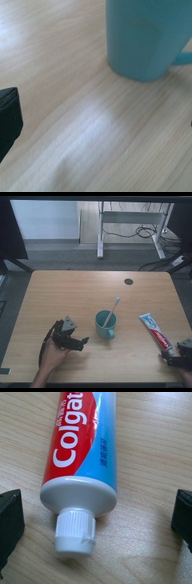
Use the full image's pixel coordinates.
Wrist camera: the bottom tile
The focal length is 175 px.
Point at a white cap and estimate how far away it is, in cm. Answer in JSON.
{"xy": [76, 531], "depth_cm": 7.1}
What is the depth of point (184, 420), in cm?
14.1
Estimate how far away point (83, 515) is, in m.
0.075
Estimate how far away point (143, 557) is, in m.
0.093
